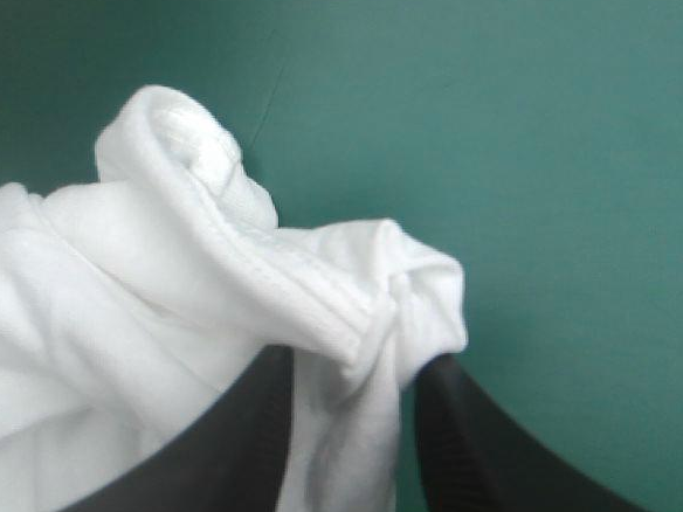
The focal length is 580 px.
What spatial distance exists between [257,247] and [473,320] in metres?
0.08

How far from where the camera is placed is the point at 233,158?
0.14 m

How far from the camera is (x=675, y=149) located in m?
0.17

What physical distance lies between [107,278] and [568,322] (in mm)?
127

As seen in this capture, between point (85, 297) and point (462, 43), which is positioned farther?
point (462, 43)

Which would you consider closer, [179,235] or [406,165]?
[179,235]

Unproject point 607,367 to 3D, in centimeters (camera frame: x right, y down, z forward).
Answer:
(7.8, 3.3, 17.2)

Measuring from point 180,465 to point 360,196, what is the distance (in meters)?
0.11

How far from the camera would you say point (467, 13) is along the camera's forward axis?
0.17 meters

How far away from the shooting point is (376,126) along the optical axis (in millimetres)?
171

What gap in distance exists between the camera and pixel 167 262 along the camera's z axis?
12.5 centimetres

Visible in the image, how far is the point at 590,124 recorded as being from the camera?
16.9cm

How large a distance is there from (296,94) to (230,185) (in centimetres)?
4.4

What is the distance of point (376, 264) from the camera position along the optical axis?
0.394 ft

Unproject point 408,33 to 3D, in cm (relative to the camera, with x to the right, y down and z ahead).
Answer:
(2.0, -6.6, 17.0)

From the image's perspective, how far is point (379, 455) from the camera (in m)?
0.12

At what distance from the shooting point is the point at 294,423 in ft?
0.42

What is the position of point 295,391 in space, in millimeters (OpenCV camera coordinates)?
(-10, 29, 128)

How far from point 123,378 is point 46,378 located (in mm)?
25

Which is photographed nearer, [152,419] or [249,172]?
[152,419]

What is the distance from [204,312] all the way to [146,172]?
32mm
